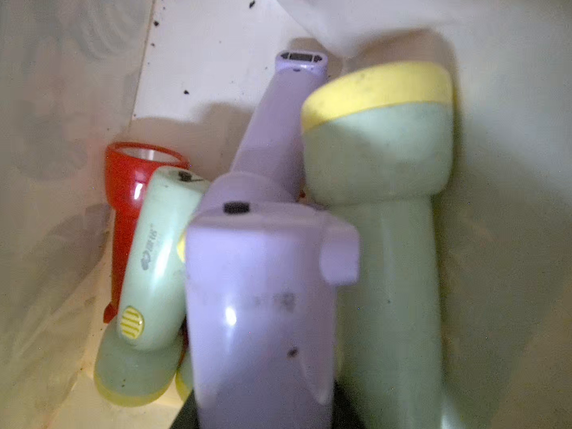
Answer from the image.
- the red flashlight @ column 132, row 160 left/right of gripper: left
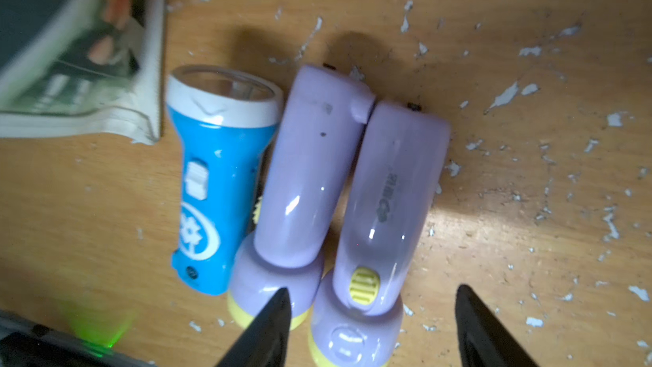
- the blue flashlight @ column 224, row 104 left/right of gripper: left
